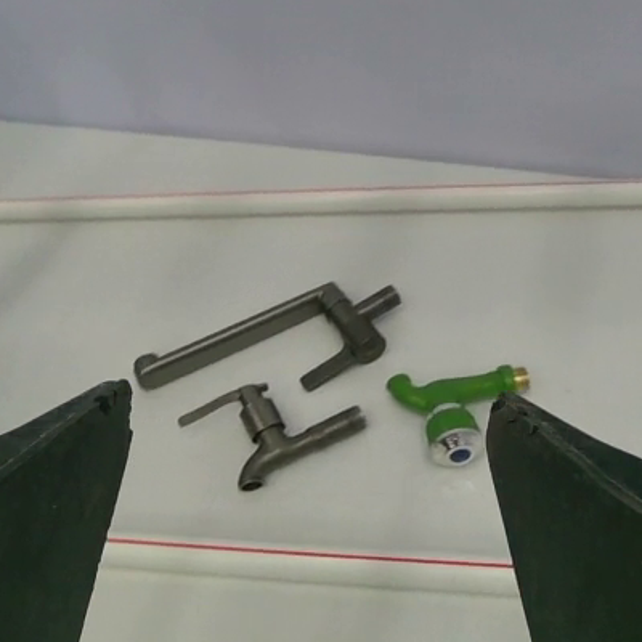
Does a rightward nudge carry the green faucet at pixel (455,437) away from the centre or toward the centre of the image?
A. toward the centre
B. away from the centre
B
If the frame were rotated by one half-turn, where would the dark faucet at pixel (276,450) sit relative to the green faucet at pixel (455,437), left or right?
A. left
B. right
B
